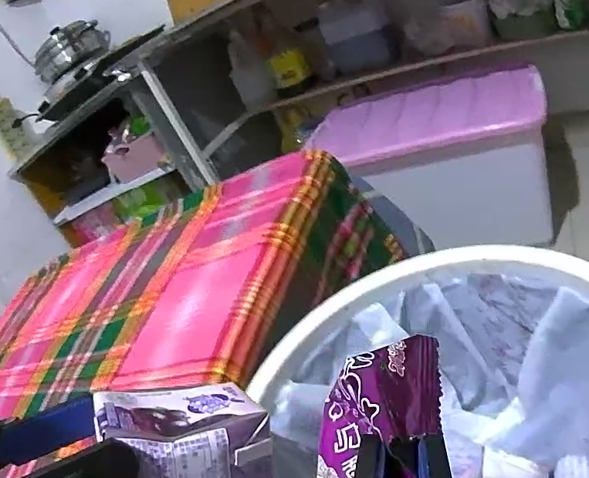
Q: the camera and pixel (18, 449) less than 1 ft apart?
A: Yes.
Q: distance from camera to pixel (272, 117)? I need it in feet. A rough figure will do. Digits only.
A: 5
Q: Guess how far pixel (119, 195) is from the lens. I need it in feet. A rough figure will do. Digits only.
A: 5
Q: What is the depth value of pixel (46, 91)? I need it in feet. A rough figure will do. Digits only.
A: 5
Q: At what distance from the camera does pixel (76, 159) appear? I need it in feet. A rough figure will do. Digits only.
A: 5
